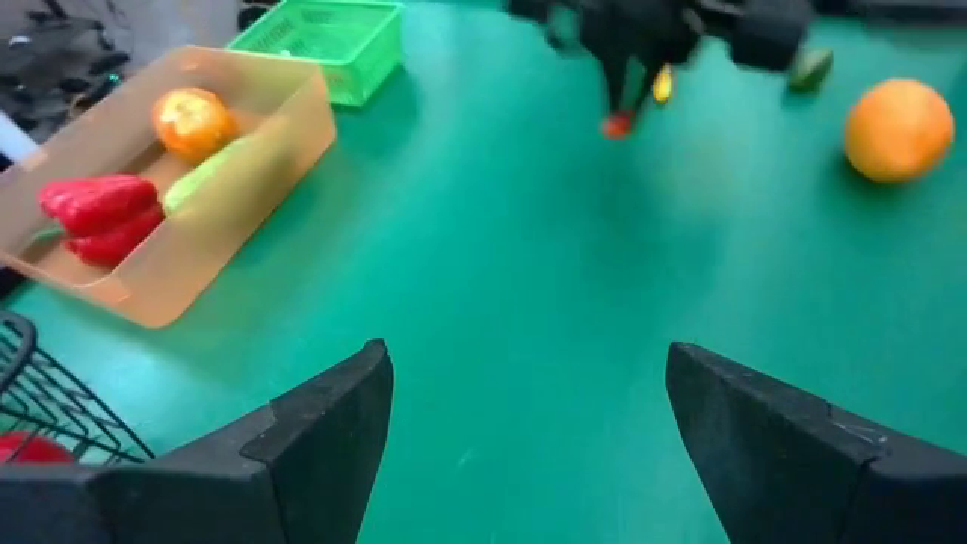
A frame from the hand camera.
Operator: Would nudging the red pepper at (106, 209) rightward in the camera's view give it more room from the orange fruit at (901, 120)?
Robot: no
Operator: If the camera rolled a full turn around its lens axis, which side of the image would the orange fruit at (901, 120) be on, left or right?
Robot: right
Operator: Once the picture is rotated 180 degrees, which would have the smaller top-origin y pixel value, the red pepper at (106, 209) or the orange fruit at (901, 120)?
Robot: the red pepper
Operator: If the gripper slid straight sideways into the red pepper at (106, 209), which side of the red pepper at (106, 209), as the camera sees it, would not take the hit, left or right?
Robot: left
